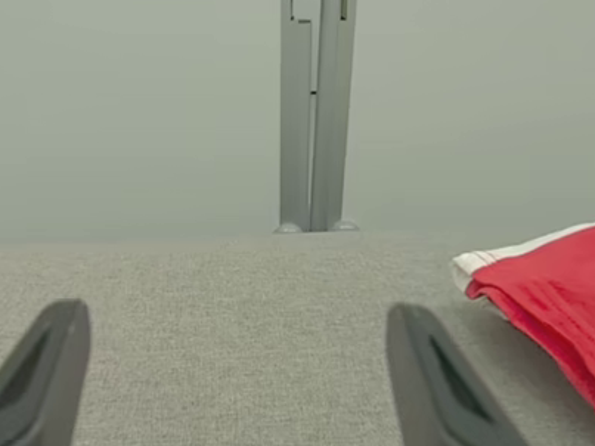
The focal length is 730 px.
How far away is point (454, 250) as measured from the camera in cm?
48.8

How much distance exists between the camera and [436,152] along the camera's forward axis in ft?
2.78

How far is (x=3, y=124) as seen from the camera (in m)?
0.76

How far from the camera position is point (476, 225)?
0.89 metres

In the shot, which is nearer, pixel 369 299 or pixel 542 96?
pixel 369 299

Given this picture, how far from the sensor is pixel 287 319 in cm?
38.9

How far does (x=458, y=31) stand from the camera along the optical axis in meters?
0.80

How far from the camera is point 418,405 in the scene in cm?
9.4

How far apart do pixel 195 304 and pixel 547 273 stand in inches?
7.22

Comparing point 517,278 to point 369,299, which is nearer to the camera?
point 517,278

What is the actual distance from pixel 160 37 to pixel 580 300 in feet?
1.82

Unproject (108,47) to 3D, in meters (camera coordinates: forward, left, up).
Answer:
(0.750, 0.197, 0.183)

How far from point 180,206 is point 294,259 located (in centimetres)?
38.7

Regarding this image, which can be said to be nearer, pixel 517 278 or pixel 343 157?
pixel 517 278

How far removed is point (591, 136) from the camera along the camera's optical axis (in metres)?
0.87

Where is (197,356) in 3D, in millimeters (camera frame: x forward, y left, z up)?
(354, 50, -67)

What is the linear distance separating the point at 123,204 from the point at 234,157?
0.454 ft

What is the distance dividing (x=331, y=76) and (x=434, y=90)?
4.56 inches

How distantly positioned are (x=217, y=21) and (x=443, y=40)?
0.786 ft

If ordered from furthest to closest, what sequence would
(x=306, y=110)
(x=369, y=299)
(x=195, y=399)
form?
1. (x=306, y=110)
2. (x=369, y=299)
3. (x=195, y=399)

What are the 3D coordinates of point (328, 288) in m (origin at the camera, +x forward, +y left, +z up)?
(0.425, -0.018, -0.039)

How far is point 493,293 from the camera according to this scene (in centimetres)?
34.7

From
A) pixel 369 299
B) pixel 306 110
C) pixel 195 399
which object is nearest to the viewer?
pixel 195 399
